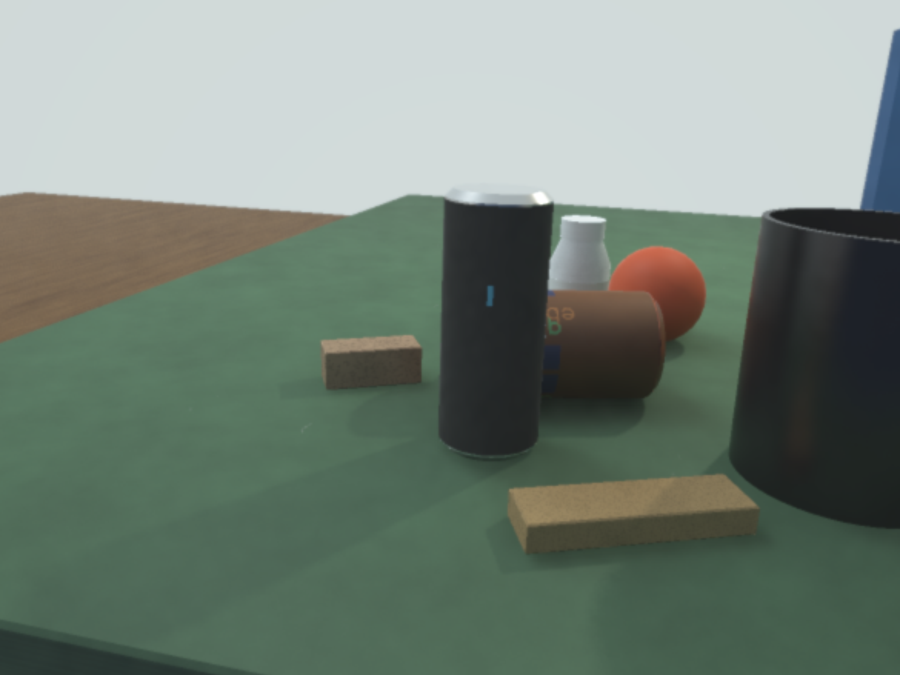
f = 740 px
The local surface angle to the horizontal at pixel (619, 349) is 77°.
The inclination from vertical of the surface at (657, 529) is 0°.
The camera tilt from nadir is 72°.
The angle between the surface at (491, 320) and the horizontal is 90°.
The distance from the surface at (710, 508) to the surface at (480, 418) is 11.4 centimetres.
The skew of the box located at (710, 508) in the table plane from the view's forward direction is 80°.
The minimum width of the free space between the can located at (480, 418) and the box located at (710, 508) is 4.7 centimetres.
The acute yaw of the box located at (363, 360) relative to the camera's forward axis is 74°.
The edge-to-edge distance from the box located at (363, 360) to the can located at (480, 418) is 6.5 centimetres.
